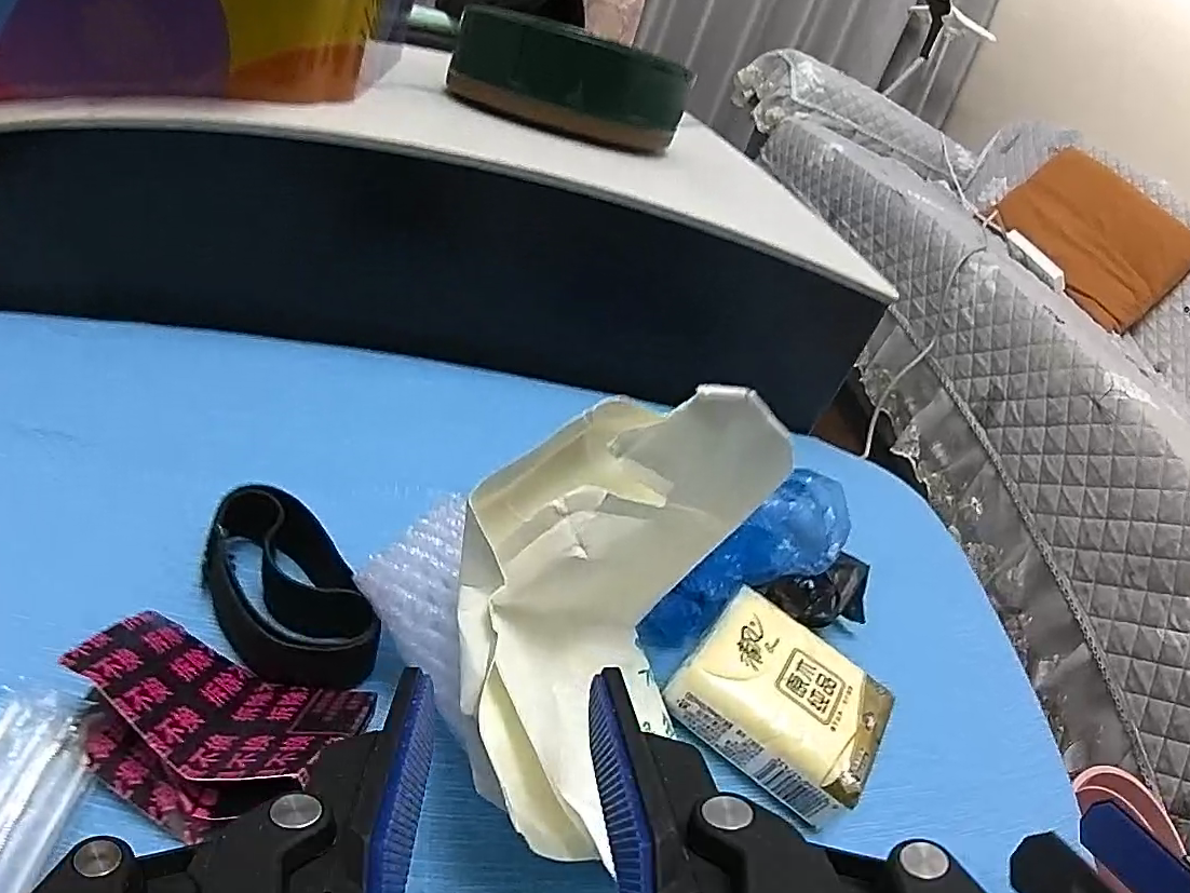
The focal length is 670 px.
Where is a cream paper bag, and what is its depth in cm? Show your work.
Position in the image: (576, 540)
Edge pixels: (486, 797), (662, 413)
Apparent size = sqrt((662 - 486)^2 + (797 - 413)^2) = 422 px
Real size ≈ 9.5 cm
Distance from the camera = focal length * real size / apparent size = 670 * 9.5 / 422 = 15.1 cm
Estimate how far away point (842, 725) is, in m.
0.186
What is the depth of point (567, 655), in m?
0.160
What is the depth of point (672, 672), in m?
0.217
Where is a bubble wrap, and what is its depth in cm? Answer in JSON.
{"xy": [407, 579], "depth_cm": 17.2}
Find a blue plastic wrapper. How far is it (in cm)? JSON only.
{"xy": [797, 530], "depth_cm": 21.5}
